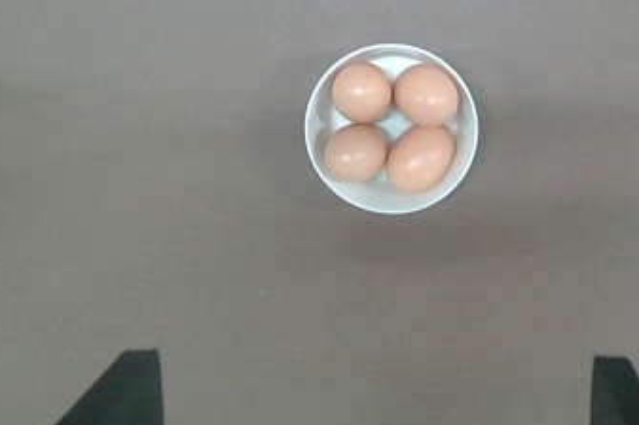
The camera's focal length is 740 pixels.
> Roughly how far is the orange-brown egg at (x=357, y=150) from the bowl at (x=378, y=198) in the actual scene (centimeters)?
4.1 centimeters or so.
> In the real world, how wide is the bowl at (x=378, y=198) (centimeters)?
Around 12.0 centimeters across.
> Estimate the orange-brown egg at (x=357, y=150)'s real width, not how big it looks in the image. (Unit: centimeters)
That'd be about 4.3 centimeters.
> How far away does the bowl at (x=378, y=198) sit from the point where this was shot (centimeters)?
The camera is 52.1 centimeters from the bowl at (x=378, y=198).
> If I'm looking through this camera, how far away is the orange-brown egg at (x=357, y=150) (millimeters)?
503 millimeters.
